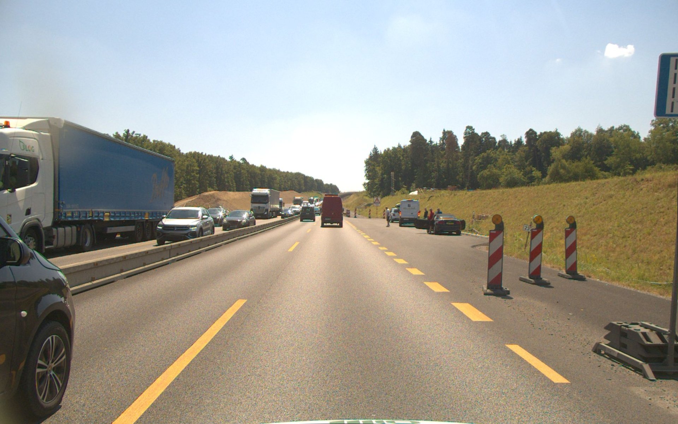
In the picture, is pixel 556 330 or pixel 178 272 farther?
pixel 178 272

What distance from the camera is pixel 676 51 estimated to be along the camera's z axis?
17.9ft

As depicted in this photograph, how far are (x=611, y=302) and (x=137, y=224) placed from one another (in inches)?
812

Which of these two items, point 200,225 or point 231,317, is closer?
point 231,317

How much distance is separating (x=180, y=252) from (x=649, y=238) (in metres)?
15.4

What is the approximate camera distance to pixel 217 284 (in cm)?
1167

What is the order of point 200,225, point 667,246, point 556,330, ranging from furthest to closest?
point 200,225, point 667,246, point 556,330

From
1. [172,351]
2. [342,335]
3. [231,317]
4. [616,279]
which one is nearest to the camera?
[172,351]

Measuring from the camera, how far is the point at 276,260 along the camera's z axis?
57.3ft

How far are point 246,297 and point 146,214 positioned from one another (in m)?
17.6

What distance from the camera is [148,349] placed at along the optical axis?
6.27 metres

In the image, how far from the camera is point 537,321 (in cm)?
816

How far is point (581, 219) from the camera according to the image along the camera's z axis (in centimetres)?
2693

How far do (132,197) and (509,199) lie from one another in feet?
102

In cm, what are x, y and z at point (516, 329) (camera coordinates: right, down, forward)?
(228, 153, 758)

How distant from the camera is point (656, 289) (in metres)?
12.9

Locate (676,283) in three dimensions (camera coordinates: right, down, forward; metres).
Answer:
(7.90, 1.71, 13.57)

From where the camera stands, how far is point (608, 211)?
25242 mm

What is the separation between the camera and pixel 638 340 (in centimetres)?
580

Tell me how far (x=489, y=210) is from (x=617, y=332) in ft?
136

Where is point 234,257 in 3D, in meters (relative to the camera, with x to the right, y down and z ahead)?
(-3.57, 1.50, 18.53)

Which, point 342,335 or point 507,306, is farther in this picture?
point 507,306

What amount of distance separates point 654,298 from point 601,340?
15.2 feet
